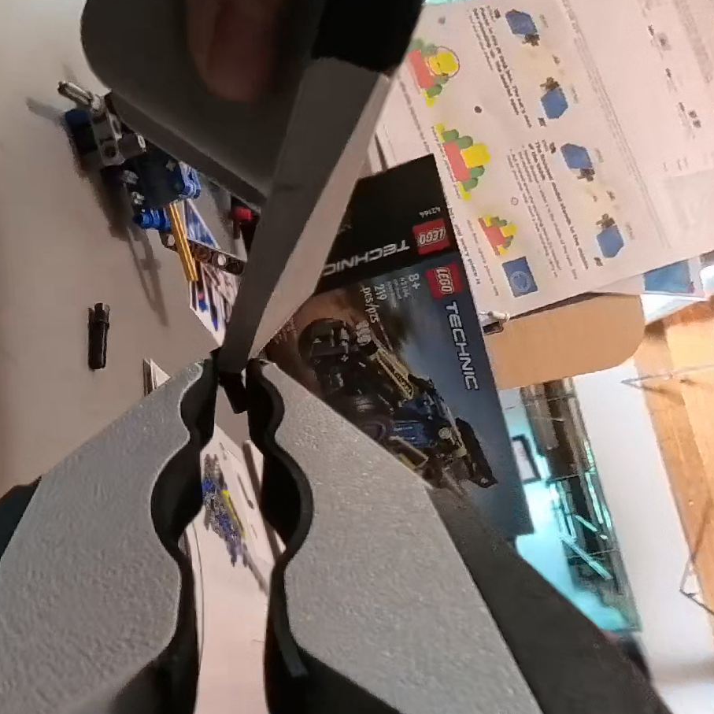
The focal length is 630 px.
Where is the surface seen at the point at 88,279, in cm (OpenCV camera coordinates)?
(-9.4, -2.6, 20.7)

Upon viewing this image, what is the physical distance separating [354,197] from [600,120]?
1.006ft

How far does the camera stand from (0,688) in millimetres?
57

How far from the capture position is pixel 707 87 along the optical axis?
72.7cm

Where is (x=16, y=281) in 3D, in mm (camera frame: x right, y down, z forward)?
(-96, -21, 164)

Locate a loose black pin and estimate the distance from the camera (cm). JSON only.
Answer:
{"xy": [99, 334], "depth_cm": 19.6}

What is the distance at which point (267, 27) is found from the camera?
4.58 inches

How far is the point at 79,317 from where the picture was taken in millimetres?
193

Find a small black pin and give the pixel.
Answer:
(238, 390)

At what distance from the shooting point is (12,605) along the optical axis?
66mm

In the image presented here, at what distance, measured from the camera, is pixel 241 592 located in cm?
23.3

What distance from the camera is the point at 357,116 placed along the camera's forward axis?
0.388 feet

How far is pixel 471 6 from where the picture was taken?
0.627 meters
